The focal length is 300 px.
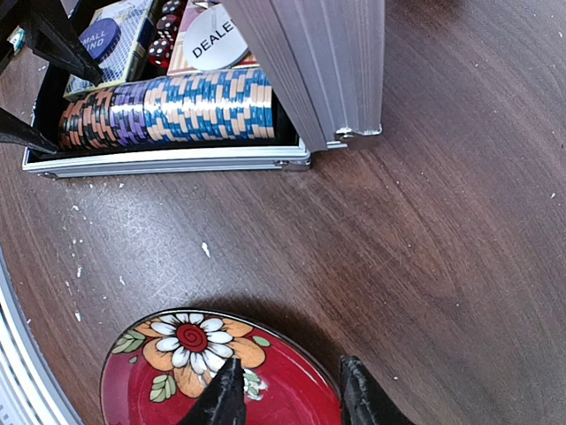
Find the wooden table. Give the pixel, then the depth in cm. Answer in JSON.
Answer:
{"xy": [424, 221], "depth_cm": 15.9}

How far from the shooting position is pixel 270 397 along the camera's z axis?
0.481 ft

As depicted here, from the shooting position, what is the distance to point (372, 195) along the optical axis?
164 mm

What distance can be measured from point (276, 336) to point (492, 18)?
0.285 meters

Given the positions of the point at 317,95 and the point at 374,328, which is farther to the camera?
the point at 374,328

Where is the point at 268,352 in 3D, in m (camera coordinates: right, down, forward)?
(-0.010, 0.074, 0.145)

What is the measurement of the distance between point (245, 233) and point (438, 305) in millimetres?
119

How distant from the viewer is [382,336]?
5.99 inches

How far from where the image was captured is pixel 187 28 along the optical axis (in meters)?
0.164

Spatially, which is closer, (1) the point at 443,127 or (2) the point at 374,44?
(2) the point at 374,44

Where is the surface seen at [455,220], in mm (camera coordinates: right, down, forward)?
(98, 6, 157)

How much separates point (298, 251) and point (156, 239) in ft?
0.288

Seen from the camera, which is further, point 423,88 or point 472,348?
point 423,88

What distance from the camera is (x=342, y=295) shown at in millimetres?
158

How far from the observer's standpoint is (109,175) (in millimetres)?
183

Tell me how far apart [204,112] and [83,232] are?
0.427 feet

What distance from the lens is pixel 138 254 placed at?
6.80 inches

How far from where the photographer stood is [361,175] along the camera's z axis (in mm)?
166
